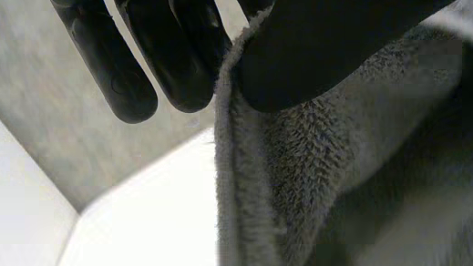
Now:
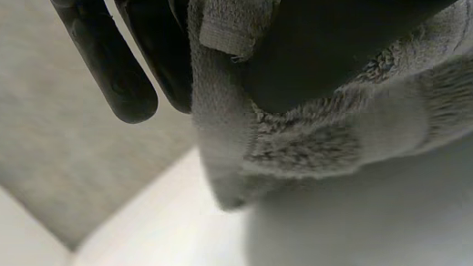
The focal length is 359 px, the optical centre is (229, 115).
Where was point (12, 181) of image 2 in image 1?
[29, 139]
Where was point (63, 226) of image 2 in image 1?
[72, 187]
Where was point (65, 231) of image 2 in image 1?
[73, 193]
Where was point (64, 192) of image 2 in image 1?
[76, 156]
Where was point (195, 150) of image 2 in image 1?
[206, 133]
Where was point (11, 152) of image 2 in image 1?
[31, 111]
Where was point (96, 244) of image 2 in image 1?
[101, 209]
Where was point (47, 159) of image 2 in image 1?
[64, 123]
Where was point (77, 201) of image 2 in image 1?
[87, 166]
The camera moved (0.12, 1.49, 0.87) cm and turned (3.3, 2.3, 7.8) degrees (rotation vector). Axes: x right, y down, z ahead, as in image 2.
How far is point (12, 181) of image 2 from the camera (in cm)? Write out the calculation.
Match in image 1: (29, 139)
Lens distortion: small
With the camera's turn undone = (29, 139) rotated by (-3.3, -2.3, -7.8) degrees = (15, 189)
Shift in y = 189 - 181 = 8 px, too small to triangulate
Estimated depth ~ 64.1 cm
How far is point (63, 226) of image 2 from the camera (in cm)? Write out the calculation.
Match in image 1: (72, 187)
Lens distortion: small
With the camera's turn undone = (72, 187) rotated by (-3.3, -2.3, -7.8) degrees = (65, 233)
Shift in y = 233 - 226 = 7 px, too small to triangulate
Estimated depth ~ 67.4 cm
